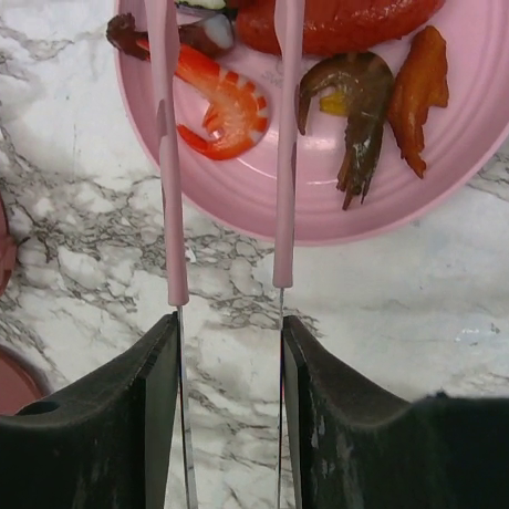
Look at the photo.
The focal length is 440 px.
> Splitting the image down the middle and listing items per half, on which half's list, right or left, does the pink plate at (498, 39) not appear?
left
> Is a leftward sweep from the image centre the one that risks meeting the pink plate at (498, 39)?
no
